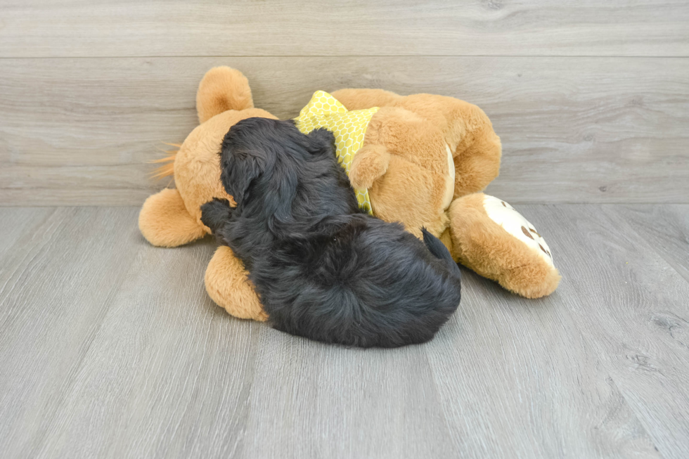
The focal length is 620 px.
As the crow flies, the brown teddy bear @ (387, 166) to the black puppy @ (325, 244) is 0.110 m.
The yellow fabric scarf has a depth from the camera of 0.714 m.
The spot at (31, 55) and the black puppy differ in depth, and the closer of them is the black puppy.
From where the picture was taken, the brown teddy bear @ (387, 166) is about 0.671 m away.
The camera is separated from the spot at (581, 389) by 0.602 m.
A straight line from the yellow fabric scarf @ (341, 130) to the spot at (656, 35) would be 0.452 m long.
